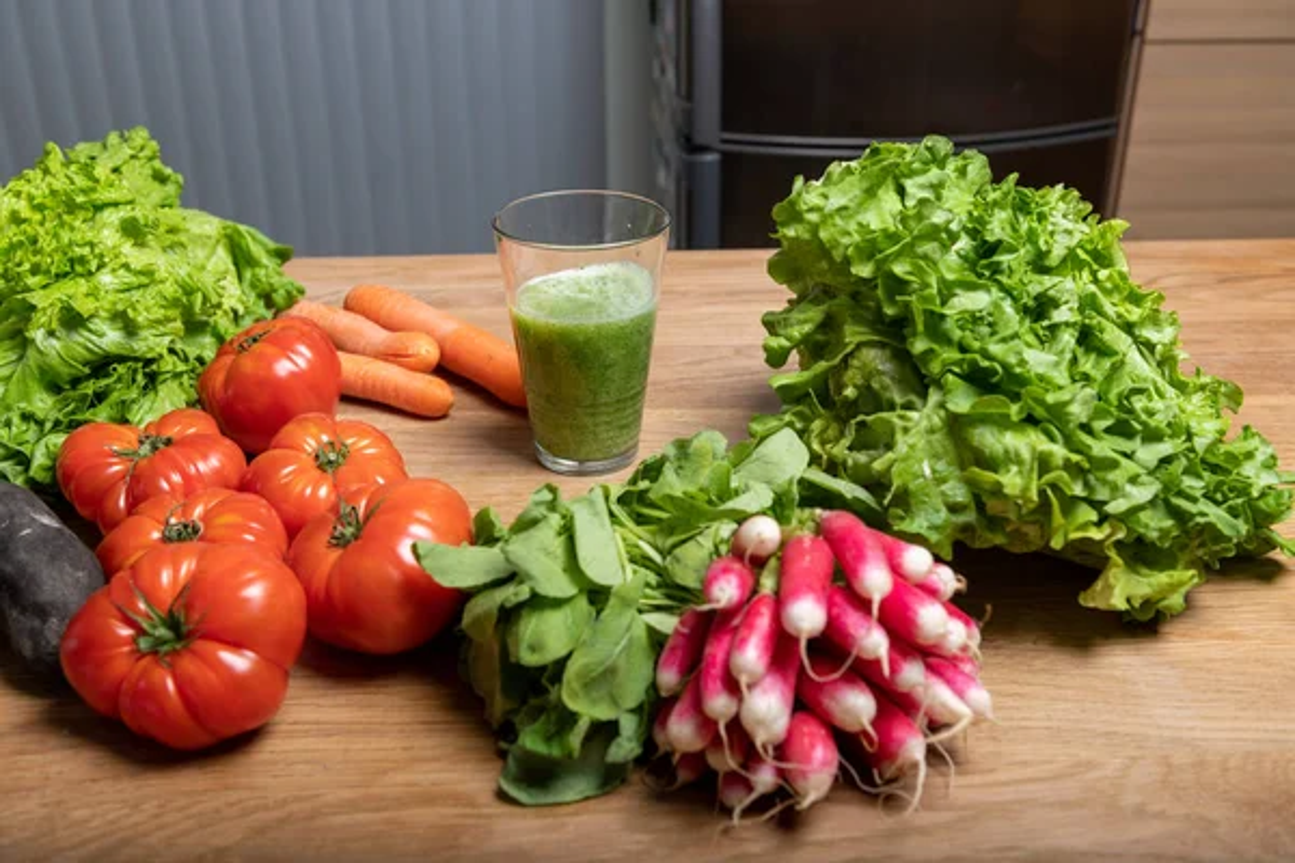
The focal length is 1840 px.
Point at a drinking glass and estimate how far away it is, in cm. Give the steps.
Position in the image: (583, 318)
Edges: (579, 190), (588, 473)
Size in the image = sqrt((588 - 579)^2 + (473 - 190)^2) = 283 px
Actual size ≈ 13.4 cm
Distance from the camera = focal length * actual size / size in the image = 1840 * 13.4 / 283 = 87.1 cm
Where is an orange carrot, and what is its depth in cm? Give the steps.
Position in the image: (450, 337)
Edges: (352, 288), (525, 393)
Size in the image = sqrt((525 - 352)^2 + (393 - 288)^2) = 202 px
Actual size ≈ 10.9 cm
Distance from the camera = focal length * actual size / size in the image = 1840 * 10.9 / 202 = 99.3 cm
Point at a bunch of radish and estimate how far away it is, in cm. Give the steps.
Position in the image: (819, 663)
Edges: (655, 723), (961, 611)
Size in the image = sqrt((961 - 655)^2 + (723 - 611)^2) = 326 px
Actual size ≈ 12.1 cm
Distance from the camera = focal length * actual size / size in the image = 1840 * 12.1 / 326 = 68.3 cm
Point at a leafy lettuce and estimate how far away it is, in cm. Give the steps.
Position in the image: (1006, 378)
Edges: (778, 206), (1287, 551)
Size in the image = sqrt((1287 - 778)^2 + (551 - 206)^2) = 615 px
Actual size ≈ 26.0 cm
Distance from the camera = focal length * actual size / size in the image = 1840 * 26.0 / 615 = 77.8 cm
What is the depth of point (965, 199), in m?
0.825
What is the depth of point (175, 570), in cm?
71.6
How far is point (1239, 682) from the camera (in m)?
0.747
